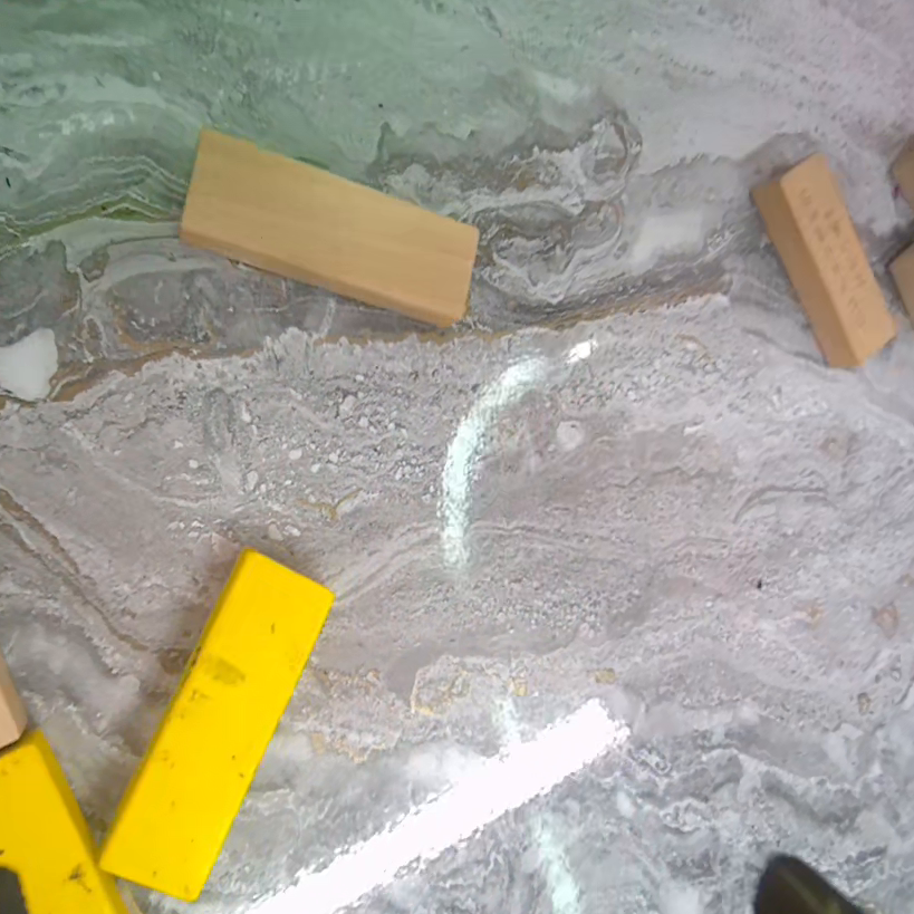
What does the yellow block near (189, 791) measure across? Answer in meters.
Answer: 0.029 meters
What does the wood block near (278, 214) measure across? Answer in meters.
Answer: 0.031 meters
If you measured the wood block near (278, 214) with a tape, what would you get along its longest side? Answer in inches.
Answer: 3.5 inches end to end.
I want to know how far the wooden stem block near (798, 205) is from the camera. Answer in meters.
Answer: Roughly 0.282 meters from the viewpoint.
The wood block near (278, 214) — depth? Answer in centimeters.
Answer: Roughly 22.0 centimeters.
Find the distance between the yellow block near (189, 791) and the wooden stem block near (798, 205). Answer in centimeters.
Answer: Estimated: 28.4 centimeters.
